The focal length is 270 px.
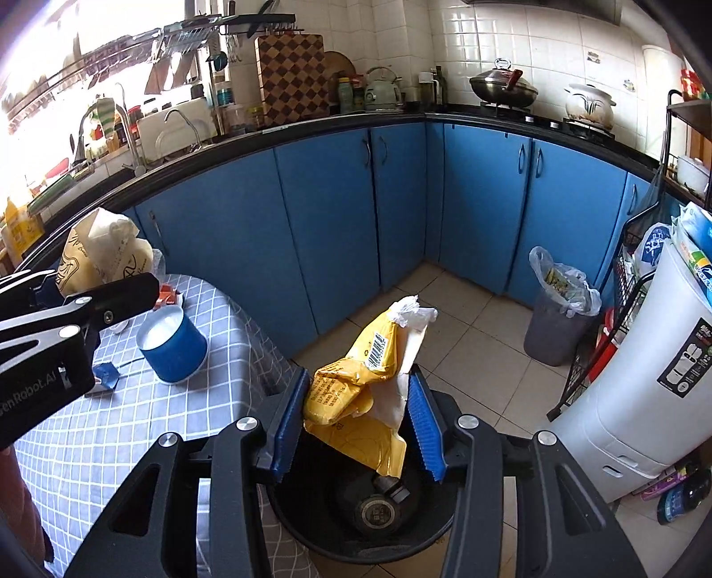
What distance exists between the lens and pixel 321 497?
36.8 cm

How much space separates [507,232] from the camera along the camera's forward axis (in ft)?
3.092

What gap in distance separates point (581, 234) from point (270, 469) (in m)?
1.090

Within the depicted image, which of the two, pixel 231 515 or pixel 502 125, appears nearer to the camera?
pixel 231 515

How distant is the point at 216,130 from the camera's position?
78.5cm

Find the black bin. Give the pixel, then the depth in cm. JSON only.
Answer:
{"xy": [369, 511], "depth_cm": 36.0}

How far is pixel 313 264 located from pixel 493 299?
827 millimetres

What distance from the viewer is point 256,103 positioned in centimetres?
85.9

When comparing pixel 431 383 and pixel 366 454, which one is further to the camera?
pixel 431 383

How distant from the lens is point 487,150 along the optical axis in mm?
811

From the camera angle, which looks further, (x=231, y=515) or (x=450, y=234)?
(x=450, y=234)

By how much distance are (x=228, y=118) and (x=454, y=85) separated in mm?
1194

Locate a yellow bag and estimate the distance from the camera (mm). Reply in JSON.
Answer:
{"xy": [356, 391], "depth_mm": 110}

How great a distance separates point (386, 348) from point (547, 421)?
36.20 inches

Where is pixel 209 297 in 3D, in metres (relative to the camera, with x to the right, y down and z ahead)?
(-0.209, -0.007, 0.351)

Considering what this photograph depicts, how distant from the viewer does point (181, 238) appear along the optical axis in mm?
521

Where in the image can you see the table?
(111, 435)

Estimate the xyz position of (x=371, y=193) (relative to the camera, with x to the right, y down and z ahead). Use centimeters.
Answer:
(5.4, -37.9, 90.2)

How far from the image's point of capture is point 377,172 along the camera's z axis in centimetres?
86.5

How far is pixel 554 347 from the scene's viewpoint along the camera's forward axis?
0.782m

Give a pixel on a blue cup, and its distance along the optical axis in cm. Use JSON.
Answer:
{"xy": [172, 344], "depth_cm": 22.7}
